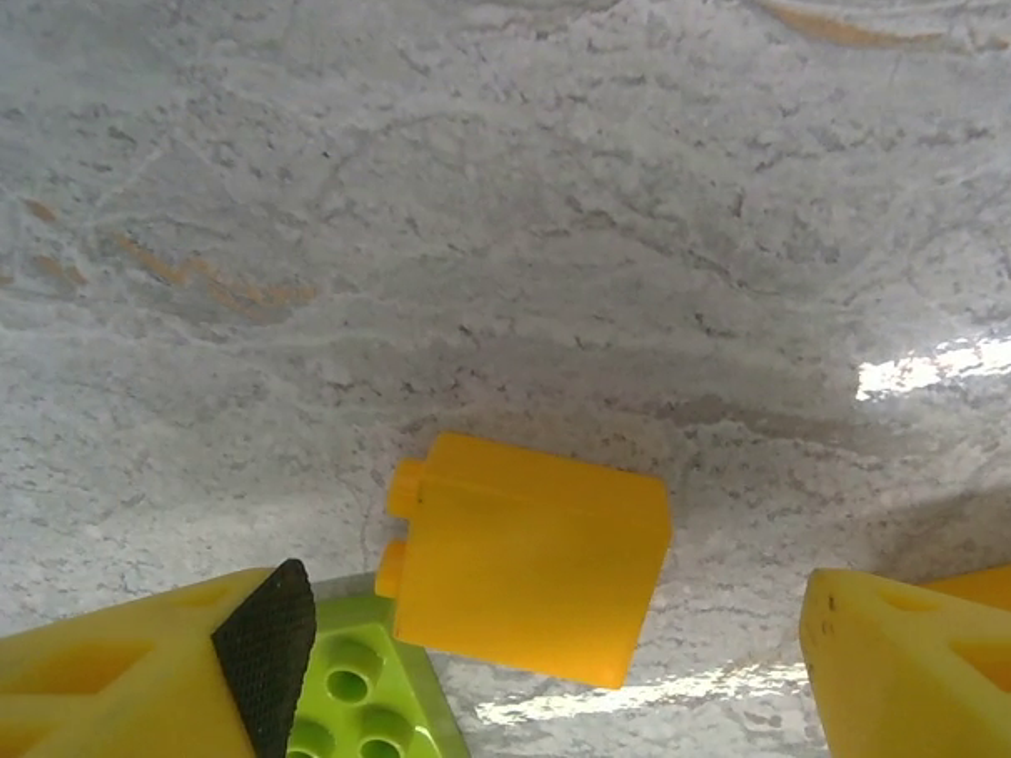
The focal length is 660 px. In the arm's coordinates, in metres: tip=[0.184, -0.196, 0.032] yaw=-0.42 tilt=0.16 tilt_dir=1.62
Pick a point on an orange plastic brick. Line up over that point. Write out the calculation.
Orange plastic brick: at (531, 558)
Spot straight below the gripper: (554, 579)
Offset right in the picture ≈ -0.003 m
Offset up in the picture ≈ 0.003 m
Picture right, in the arm's axes = (cos(yaw), sin(yaw)) = (cos(-0.42), sin(-0.42)) = (0.913, -0.408)
Picture up, in the arm's axes = (-sin(yaw), cos(yaw)) = (0.408, 0.913)
Move = offset right · picture right + offset up · picture up = -0.003 · (0.913, -0.408) + 0.003 · (0.408, 0.913) = (-0.002, 0.004) m
Goal = tip + move = (0.184, -0.196) + (-0.002, 0.004) = (0.182, -0.192) m
Distance to move = √((-0.002)² + 0.004²) = 0.004 m
Already lined up (within 0.02 m)? 0.004 < 0.02, so yes
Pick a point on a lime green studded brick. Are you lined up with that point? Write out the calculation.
Lime green studded brick: at (359, 700)
Spot straight below the gripper: (554, 579)
Offset right in the picture ≈ -0.036 m
Offset up in the picture ≈ -0.034 m
Picture right, in the arm's axes = (cos(yaw), sin(yaw)) = (cos(-0.42), sin(-0.42)) = (0.913, -0.408)
Picture up, in the arm's axes = (-sin(yaw), cos(yaw)) = (0.408, 0.913)
Move = offset right · picture right + offset up · picture up = -0.036 · (0.913, -0.408) + (-0.034) · (0.408, 0.913) = (-0.047, -0.016) m
Goal = tip + move = (0.184, -0.196) + (-0.047, -0.016) = (0.137, -0.212) m
Distance to move = √((-0.047)² + (-0.016)²) = 0.050 m
Lined up (within 0.02 m)? 0.050 ≥ 0.02, so no
